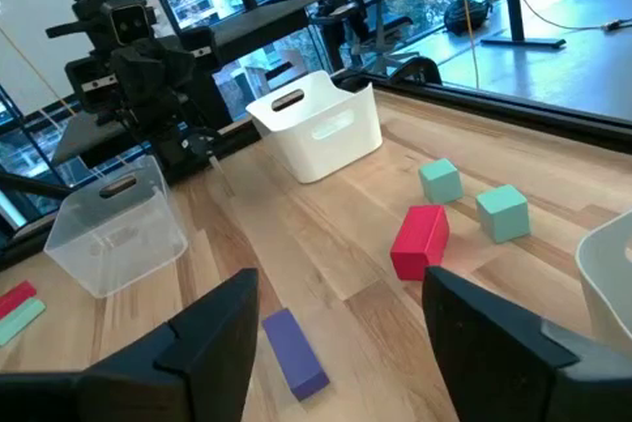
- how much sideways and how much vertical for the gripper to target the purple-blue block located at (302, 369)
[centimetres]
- 1.4 cm left and 14.2 cm down.
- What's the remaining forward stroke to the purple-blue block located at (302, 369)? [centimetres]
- 13.2 cm.
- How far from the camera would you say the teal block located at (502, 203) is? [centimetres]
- 32.3 cm.
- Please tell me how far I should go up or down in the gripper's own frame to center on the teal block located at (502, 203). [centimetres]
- 5.1 cm down.
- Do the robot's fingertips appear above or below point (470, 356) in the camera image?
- Above.
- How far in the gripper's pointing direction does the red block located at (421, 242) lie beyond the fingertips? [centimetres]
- 19.7 cm.
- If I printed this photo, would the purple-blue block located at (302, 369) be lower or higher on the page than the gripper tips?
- Lower.
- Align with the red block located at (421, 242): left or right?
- Right.
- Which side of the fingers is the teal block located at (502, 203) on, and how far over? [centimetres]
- 13.9 cm right.
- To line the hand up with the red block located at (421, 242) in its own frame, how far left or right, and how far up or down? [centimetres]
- 7.6 cm right and 7.9 cm down.
